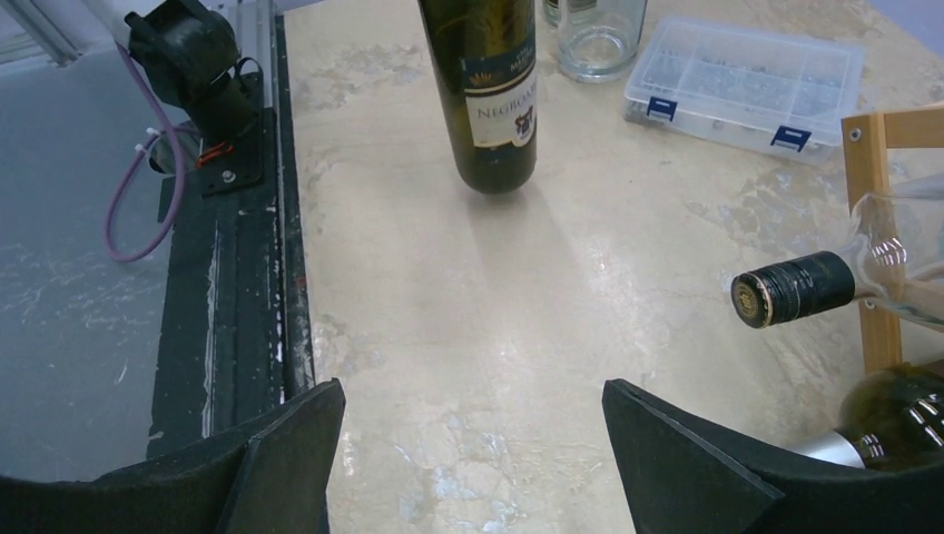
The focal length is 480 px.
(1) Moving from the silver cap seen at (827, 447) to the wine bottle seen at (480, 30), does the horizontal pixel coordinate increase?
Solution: No.
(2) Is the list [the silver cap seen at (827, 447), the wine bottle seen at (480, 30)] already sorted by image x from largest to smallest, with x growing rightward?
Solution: Yes.
